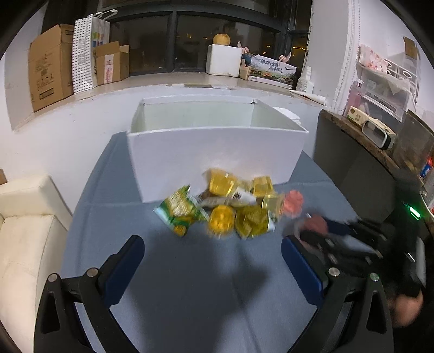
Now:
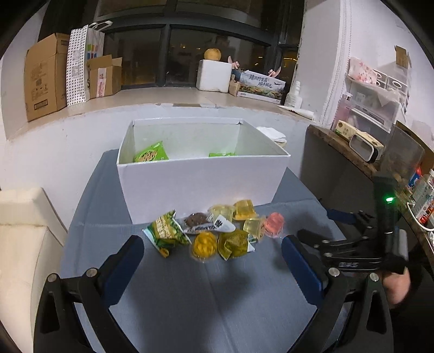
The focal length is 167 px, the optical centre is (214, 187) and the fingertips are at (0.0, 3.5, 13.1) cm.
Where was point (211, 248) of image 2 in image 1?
[229, 224]
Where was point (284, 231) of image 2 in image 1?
[303, 211]
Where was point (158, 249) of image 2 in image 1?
[172, 228]
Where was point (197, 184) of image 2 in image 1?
[214, 156]
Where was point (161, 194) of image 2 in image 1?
[175, 167]
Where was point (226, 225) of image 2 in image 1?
[245, 198]
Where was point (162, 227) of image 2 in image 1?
[177, 203]
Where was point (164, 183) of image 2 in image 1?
[179, 154]
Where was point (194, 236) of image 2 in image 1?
[210, 210]
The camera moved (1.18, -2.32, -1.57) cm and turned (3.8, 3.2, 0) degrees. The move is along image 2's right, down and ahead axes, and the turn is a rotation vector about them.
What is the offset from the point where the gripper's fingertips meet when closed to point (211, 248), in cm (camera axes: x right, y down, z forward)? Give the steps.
Same point in image 1: (229, 224)
Lens distortion: too large to triangulate
Depth ≈ 22.7 cm
Right of the camera ≈ -0.3 cm
Down from the camera ≈ 8.6 cm
From the fingertips = (right, down, depth) - fingertips = (-0.3, 8.6, 22.7) - (0.0, 3.5, 13.1) = (-0.3, 5.1, 9.6) cm
Would closing now pinch that exact spot? no
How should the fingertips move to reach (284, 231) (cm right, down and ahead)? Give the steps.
Same point in image 1: (303, 211)
Lens distortion: too large to triangulate
Depth ≈ 29.5 cm
Right of the camera ≈ 13.6 cm
Down from the camera ≈ 8.4 cm
From the fingertips = (right, down, depth) - fingertips = (13.6, 8.4, 29.5) - (0.0, 3.5, 13.1) = (13.6, 4.9, 16.4) cm
Would closing now pinch that exact spot? no
